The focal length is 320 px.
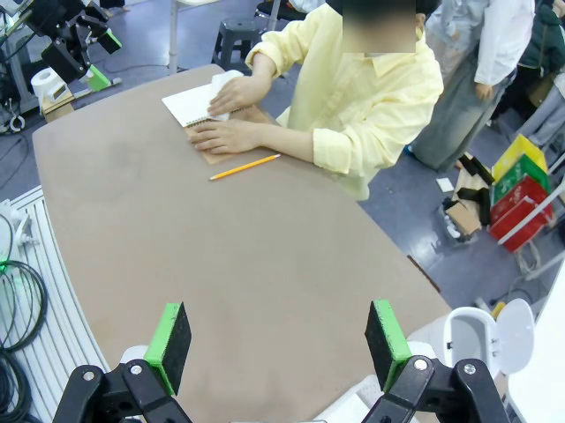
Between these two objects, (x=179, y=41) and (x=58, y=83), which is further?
(x=179, y=41)

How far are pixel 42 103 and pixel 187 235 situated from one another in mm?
1636

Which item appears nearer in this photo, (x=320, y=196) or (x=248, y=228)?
(x=248, y=228)

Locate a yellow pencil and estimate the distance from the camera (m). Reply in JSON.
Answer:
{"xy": [244, 166], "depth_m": 0.699}

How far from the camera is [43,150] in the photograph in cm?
62.4

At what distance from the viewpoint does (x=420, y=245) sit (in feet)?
6.01

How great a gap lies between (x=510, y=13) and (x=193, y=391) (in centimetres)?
174.3

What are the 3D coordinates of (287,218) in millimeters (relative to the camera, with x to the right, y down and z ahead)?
(8, -2, 649)

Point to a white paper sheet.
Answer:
[227, 79]

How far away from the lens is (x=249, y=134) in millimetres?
709

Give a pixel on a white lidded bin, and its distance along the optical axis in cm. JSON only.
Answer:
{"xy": [490, 338], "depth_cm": 43.8}

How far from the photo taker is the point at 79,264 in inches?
19.99

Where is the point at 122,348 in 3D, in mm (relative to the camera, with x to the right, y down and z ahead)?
(-263, 210, 451)

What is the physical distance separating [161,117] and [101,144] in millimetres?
166

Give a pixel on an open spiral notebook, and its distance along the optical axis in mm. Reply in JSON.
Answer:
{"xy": [187, 105], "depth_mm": 785}

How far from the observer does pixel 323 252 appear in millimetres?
623

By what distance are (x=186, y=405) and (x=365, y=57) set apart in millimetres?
786

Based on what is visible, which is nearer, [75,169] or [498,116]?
[75,169]

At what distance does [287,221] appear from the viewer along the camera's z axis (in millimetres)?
646

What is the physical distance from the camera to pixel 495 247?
6.413ft

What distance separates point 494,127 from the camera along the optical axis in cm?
300.1
